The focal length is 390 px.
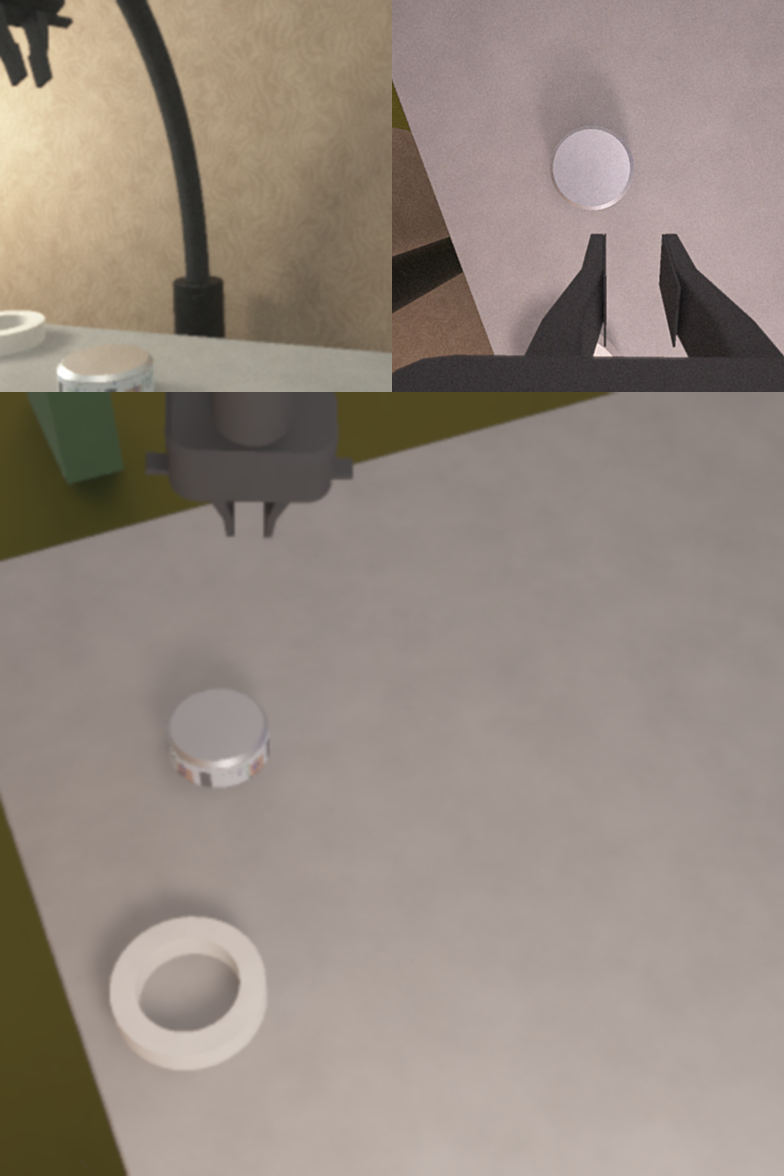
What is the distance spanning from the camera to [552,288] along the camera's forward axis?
432mm

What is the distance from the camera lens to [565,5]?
41.2cm

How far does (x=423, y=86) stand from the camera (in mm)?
435

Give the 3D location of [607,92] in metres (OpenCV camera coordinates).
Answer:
(0.021, -0.110, 0.413)

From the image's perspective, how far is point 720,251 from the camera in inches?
16.09

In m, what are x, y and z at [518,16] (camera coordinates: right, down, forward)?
(-0.076, -0.194, 0.419)

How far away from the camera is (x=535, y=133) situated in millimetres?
424

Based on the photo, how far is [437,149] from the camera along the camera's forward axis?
1.437 ft

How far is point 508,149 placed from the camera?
429 millimetres

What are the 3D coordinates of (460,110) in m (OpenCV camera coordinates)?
(-0.142, -0.095, 0.432)

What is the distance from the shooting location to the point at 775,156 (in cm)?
39.7

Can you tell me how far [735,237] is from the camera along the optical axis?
40.6 cm
